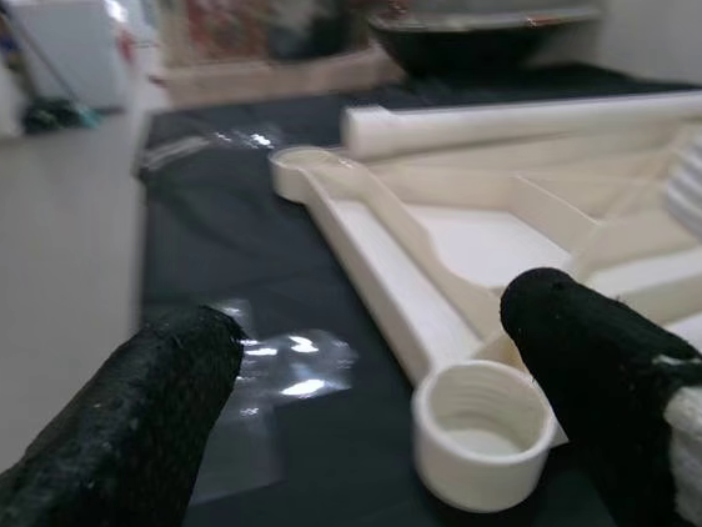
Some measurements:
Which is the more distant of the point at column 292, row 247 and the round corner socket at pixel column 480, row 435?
point at column 292, row 247
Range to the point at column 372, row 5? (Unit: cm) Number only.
114.6
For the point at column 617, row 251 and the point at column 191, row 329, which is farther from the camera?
point at column 617, row 251
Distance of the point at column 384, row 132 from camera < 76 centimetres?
yes
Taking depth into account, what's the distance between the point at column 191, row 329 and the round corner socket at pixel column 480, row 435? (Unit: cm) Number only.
15.8
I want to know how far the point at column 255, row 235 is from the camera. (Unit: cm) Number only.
39.8
